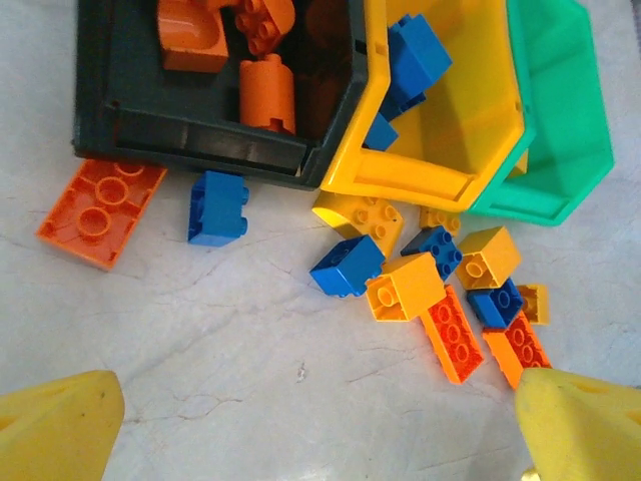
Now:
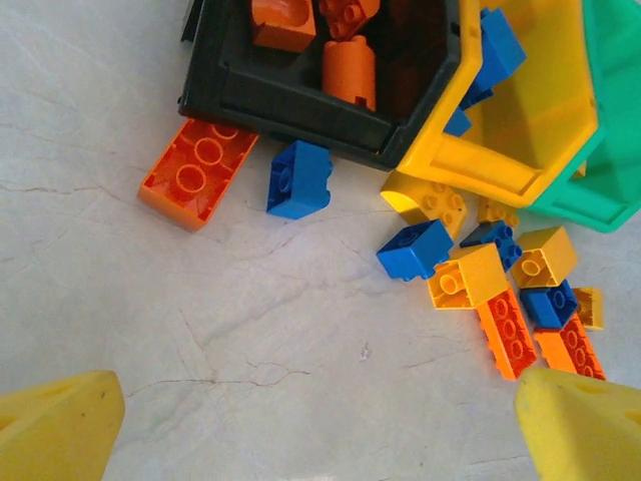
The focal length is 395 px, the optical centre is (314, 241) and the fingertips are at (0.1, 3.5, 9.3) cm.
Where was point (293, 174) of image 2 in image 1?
[204, 206]
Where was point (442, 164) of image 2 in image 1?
[366, 179]
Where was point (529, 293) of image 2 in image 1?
[474, 294]
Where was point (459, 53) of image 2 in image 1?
[366, 71]
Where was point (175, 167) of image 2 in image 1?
[76, 211]
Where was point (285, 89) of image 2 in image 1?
[185, 121]
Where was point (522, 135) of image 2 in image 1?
[457, 139]
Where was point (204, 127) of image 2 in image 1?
[106, 166]
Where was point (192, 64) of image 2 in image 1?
[77, 108]
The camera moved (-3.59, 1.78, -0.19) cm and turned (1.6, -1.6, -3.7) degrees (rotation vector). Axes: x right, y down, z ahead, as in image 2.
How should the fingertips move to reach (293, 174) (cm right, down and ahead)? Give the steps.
Same point in image 1: (204, 206)
Lens distortion: small
Without the rotation = (204, 206) rotated by (-1.6, 1.6, 3.7) degrees = (218, 211)
Disparity in x = 218 - 293 = -75 px
Pixels from centre = 218 - 314 = -96 px
Depth = (focal length × move right - pixels from centre × move ahead) / disparity = (395 × (-3.59) - (-96) × (-0.19)) / (-75) = (-1418.05 - 18.24) / (-75) = -1436.29 / (-75) = 19.2 cm
Right of the camera = (x - centre x) × depth / focal length = (293 - 314) × 19.2 / 395 = -1.0 cm
Down from the camera = (y - centre y) × depth / focal length = (174 - 241) × 19.2 / 395 = -3.3 cm
Offset = (right, down, depth) - fingertips = (-1.0, -3.3, 19.2) - (0.1, 3.5, 9.3) = (-1.1, -6.8, 9.9) cm
Between the fingers? no
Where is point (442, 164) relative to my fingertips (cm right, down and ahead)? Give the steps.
Same point in image 1: (366, 179)
Lens distortion: small
Without the rotation = (366, 179) rotated by (-1.6, 1.6, 3.7) degrees = (381, 194)
Disparity in x = 381 - 442 = -61 px
Pixels from centre = 381 - 314 = 67 px
Depth = (focal length × move right - pixels from centre × move ahead) / disparity = (395 × (-3.59) - 67 × (-0.19)) / (-61) = (-1418.05 - (-12.73)) / (-61) = -1405.32 / (-61) = 23.0 cm
Right of the camera = (x - centre x) × depth / focal length = (442 - 314) × 23.0 / 395 = 7.5 cm
Down from the camera = (y - centre y) × depth / focal length = (164 - 241) × 23.0 / 395 = -4.5 cm
Offset = (right, down, depth) - fingertips = (7.5, -4.5, 23.0) - (0.1, 3.5, 9.3) = (7.4, -8.0, 13.7) cm
Between the fingers? no
